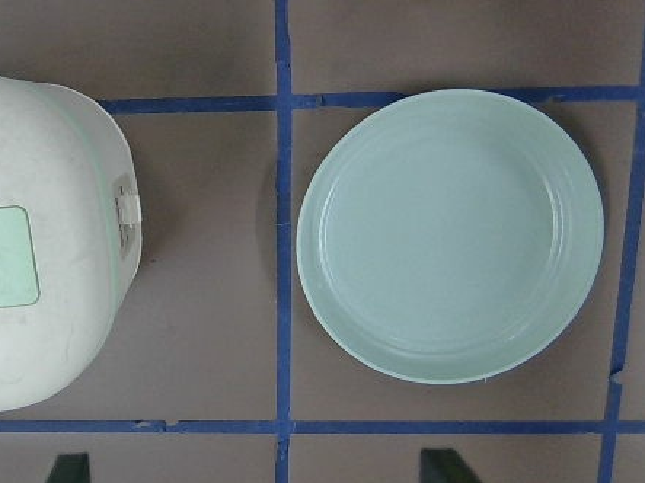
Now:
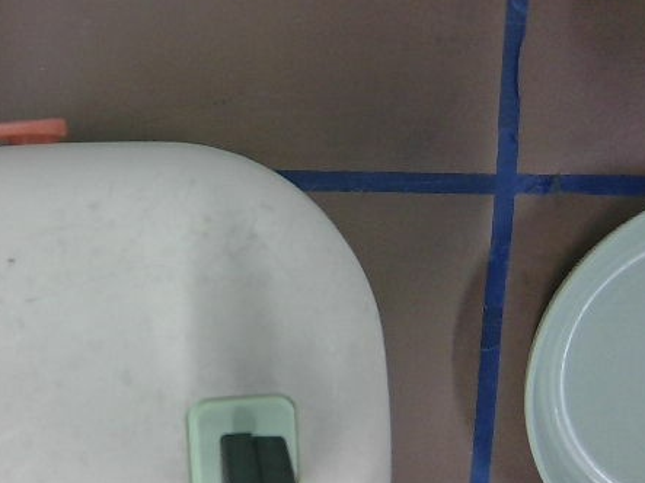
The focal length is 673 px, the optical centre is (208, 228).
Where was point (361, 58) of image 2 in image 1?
[172, 14]
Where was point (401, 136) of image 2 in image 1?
[205, 70]
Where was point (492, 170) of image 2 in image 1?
[274, 93]
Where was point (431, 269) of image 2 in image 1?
[235, 167]
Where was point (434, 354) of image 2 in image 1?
[243, 229]
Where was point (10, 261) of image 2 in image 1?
out of view
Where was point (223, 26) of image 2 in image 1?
out of view
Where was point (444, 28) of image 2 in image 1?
out of view
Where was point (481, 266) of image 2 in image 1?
[271, 164]
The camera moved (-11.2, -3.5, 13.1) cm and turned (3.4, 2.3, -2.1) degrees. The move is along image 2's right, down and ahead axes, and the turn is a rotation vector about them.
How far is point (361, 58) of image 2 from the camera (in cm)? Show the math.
Match in image 1: (172, 14)
Lens distortion: small
Corrected for the turn = (172, 14) rotated by (-3.4, -2.3, 2.1) degrees = (153, 55)
Shift in x = 153 - 361 = -208 px
Pixels from centre = 153 - 208 = -55 px
Depth = (focal length × move right - pixels from centre × move ahead) / shift = (673 × (-11.2) - (-55) × 13.1) / (-208) = (-7537.6 - (-720.5)) / (-208) = -6817.1 / (-208) = 32.8 cm
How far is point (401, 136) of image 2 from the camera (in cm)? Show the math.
Match in image 1: (205, 70)
Lens distortion: small
Corrected for the turn = (205, 70) rotated by (-3.4, -2.3, 2.1) degrees = (183, 111)
Shift in x = 183 - 401 = -218 px
Pixels from centre = 183 - 208 = -25 px
Depth = (focal length × move right - pixels from centre × move ahead) / shift = (673 × (-11.2) - (-25) × 13.1) / (-218) = (-7537.6 - (-327.5)) / (-218) = -7210.1 / (-218) = 33.1 cm
